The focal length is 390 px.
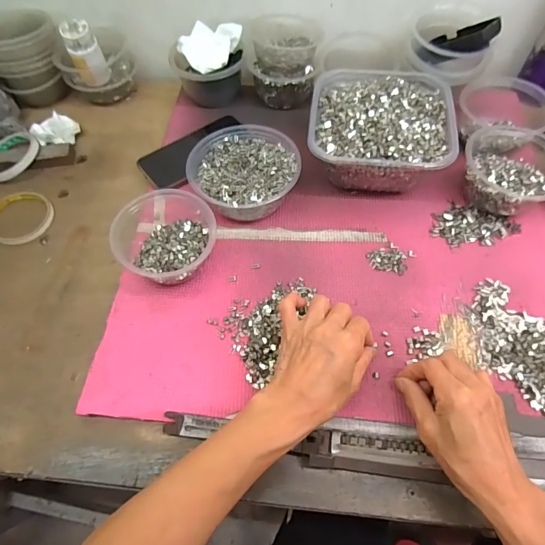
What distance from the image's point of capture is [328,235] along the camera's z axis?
48.3 cm

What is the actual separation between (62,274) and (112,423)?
0.654ft

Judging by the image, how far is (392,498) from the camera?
351 millimetres

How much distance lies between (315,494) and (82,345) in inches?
11.62

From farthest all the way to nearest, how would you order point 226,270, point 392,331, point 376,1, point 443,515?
point 376,1 → point 226,270 → point 392,331 → point 443,515

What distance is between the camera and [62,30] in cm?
53.7

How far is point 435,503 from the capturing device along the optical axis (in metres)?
0.348

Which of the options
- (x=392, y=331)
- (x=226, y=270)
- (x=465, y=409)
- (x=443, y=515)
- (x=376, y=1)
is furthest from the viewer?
(x=376, y=1)

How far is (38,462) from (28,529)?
83.9 centimetres

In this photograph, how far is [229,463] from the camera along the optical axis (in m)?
0.308

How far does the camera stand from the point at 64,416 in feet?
1.299

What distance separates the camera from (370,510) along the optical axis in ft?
1.139

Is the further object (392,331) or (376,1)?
(376,1)

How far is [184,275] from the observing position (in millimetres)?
435

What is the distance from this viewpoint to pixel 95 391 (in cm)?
39.6

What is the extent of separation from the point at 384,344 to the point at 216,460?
0.205 m

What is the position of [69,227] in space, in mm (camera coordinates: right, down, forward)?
(-269, -59, 516)

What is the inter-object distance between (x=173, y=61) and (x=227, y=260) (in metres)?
0.329

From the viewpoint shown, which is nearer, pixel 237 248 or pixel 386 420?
pixel 386 420

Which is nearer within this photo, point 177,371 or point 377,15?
point 177,371

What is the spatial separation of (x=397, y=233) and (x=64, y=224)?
1.422ft

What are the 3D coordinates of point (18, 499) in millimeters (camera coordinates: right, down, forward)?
(-536, 478, 822)

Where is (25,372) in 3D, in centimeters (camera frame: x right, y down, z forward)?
(-26.6, 10.7, 41.9)
